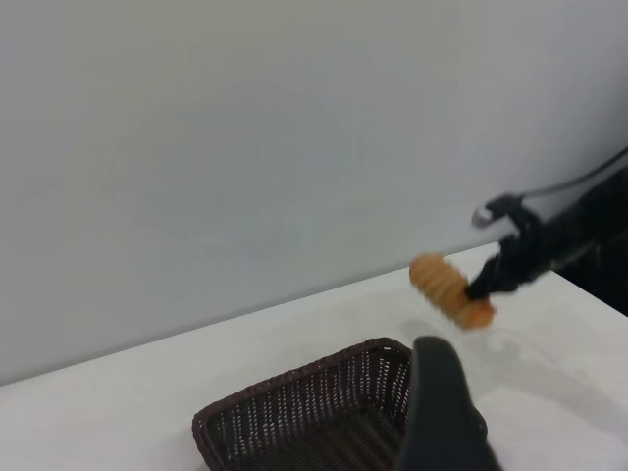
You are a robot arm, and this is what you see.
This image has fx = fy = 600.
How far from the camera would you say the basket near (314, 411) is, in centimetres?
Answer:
75.9 cm
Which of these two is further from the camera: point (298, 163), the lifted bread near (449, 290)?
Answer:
Point (298, 163)
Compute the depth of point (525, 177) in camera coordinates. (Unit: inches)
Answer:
46.6 in
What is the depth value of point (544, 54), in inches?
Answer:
40.1 in
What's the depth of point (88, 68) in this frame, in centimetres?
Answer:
68.7 cm
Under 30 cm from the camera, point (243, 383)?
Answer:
Nope
